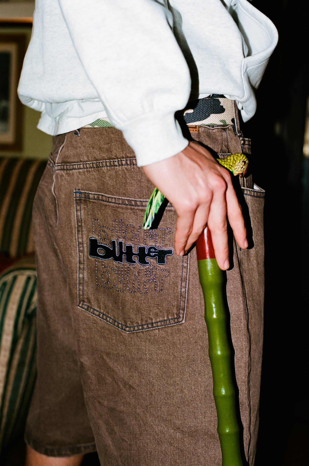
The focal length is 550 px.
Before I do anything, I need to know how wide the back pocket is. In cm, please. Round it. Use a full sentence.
Side to side, the width of the back pocket is about 17 cm.
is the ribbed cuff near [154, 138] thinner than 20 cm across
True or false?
true
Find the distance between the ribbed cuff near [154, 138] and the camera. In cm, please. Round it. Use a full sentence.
From where the picture was taken, the ribbed cuff near [154, 138] is about 73 cm away.
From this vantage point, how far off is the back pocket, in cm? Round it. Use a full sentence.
The back pocket sits 86 cm from the camera.
